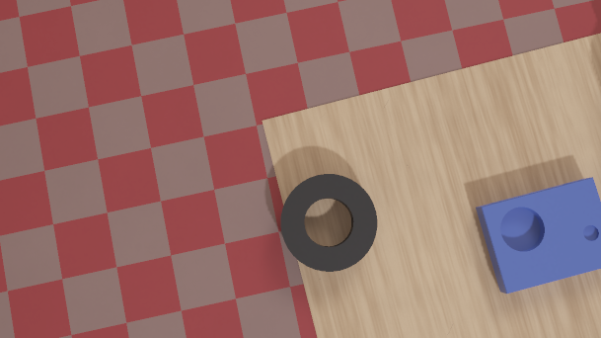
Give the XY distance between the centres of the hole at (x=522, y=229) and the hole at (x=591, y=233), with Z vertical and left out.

Around 2 inches.

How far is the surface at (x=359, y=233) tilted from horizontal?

Around 0°.

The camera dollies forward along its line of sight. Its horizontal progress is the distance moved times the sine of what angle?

Around 4°.

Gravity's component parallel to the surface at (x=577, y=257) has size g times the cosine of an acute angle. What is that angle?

Around 90°.

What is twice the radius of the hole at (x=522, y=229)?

Around 1 inch.

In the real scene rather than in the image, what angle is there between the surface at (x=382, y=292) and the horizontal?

Around 0°.

